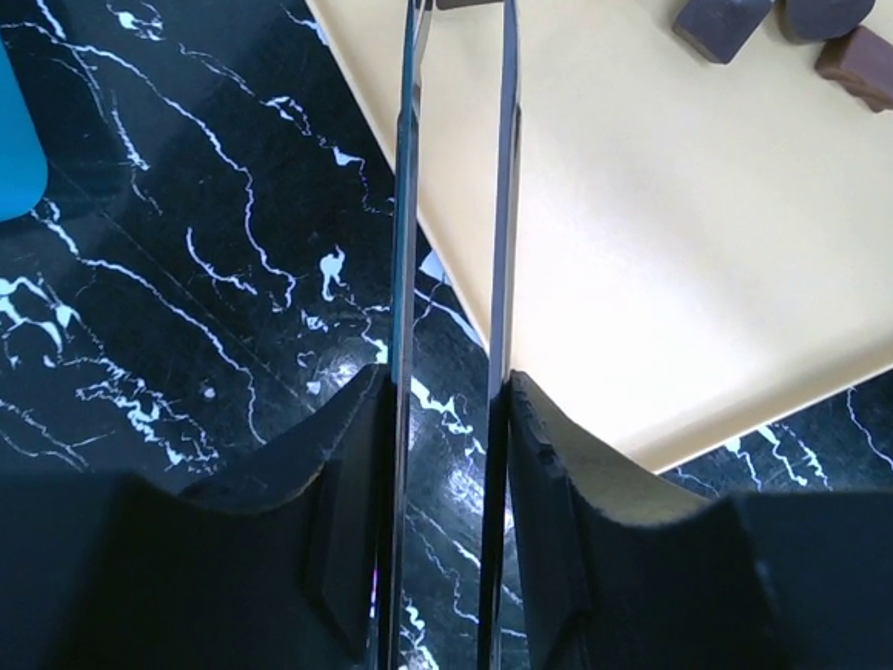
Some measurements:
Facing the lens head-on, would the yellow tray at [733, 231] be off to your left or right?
Left.

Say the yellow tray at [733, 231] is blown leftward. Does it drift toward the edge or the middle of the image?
The middle.

